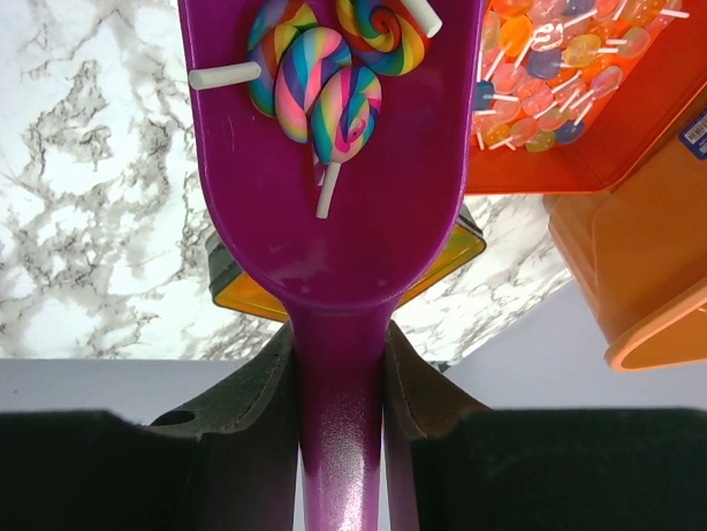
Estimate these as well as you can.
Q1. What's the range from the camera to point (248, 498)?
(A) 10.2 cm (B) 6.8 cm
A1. (B) 6.8 cm

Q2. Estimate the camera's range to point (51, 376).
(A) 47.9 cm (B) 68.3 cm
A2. (A) 47.9 cm

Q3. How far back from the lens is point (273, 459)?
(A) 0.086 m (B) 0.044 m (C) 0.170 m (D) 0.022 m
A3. (A) 0.086 m

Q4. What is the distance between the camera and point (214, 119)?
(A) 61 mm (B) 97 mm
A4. (B) 97 mm

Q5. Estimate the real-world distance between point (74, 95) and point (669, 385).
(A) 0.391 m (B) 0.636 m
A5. (B) 0.636 m

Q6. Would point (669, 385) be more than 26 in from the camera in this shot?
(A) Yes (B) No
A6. (B) No

